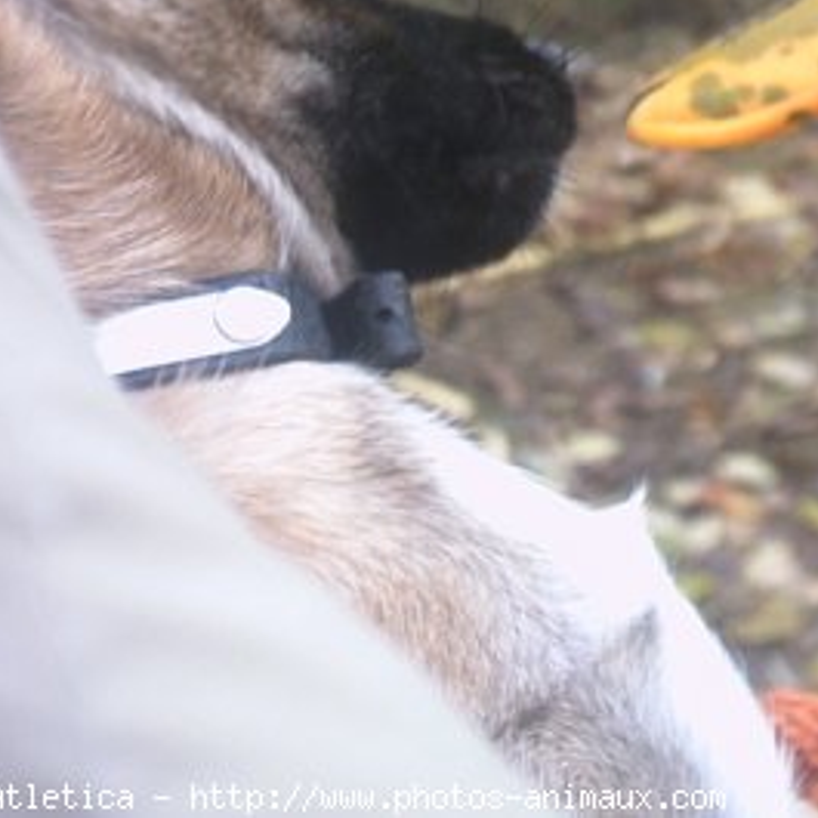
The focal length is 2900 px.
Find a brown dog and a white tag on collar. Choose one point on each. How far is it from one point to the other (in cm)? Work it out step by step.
Brown dog: at (282, 186), depth ≈ 48.3 cm
White tag on collar: at (189, 328), depth ≈ 43.2 cm
Offset in the image plane ≈ 2.1 cm
Depth offset = 48.3 − 43.2 = 5.1 cm
Straight-line distance = √(offset in the image plane² + depth offset²) = √(2.1² + 5.1²) = 5.5 cm
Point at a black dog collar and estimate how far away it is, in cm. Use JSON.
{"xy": [260, 328], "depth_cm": 44.3}
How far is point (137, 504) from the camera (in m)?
0.296
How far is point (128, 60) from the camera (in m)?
0.464
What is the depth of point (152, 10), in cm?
47.3
